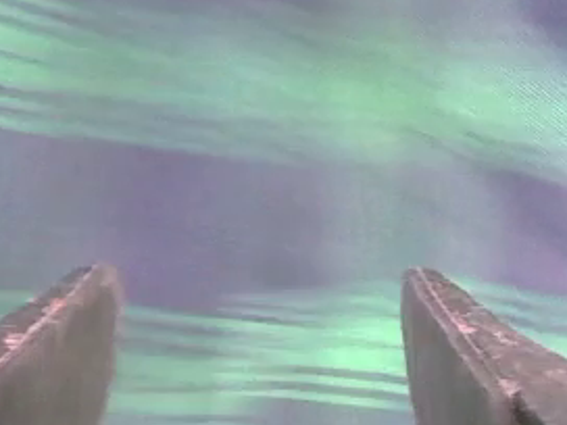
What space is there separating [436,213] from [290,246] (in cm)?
5.1

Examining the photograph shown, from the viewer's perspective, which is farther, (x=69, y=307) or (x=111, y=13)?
(x=111, y=13)

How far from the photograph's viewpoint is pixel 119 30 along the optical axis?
0.826 ft

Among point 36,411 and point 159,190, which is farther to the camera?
point 159,190

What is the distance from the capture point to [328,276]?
0.276 metres

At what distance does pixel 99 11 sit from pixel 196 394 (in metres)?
0.129

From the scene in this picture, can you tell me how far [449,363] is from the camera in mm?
107

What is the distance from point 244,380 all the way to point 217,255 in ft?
0.145

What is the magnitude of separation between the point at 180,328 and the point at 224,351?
0.055ft

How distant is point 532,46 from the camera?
275 millimetres

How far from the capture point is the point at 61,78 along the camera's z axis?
25.2 centimetres

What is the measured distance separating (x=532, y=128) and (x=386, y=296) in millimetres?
77

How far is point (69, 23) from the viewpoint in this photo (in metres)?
0.250

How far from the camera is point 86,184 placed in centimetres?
25.8

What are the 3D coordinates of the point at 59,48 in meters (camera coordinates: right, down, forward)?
(-0.069, -0.050, 0.250)

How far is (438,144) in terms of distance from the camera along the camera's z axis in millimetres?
273

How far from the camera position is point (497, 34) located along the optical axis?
0.890ft

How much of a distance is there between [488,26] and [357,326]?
11.0cm

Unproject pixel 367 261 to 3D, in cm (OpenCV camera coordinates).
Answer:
(2.9, 1.6, 27.7)

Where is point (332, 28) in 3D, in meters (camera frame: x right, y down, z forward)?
(0.016, -0.059, 0.260)

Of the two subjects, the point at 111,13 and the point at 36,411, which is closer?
the point at 36,411
